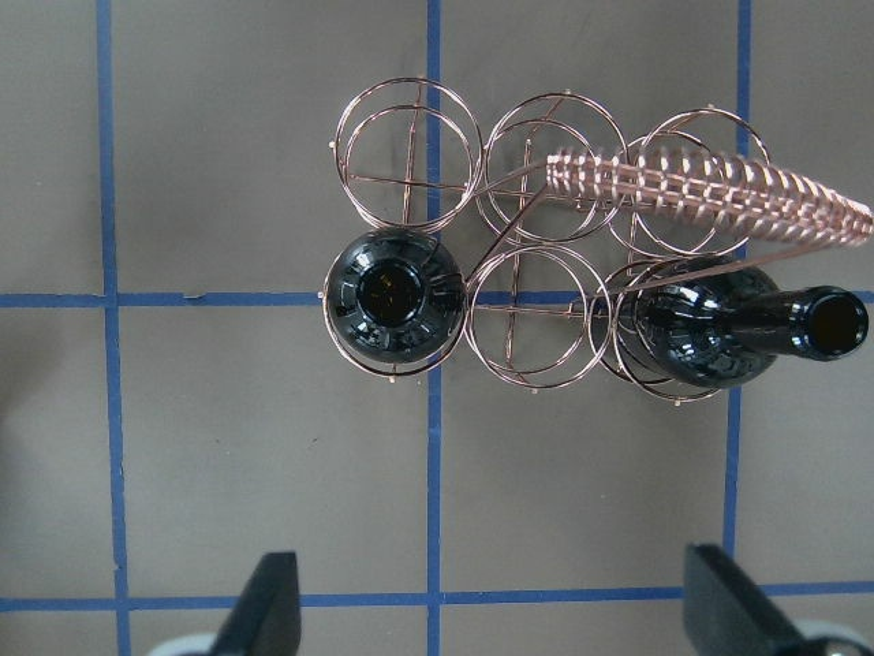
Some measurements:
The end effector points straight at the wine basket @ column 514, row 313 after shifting 1.7 in right and 1.5 in up.
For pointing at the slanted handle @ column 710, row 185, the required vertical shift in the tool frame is up.
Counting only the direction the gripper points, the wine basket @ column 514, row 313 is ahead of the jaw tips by 12.9 in.
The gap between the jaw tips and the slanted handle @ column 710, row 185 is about 4.4 in.
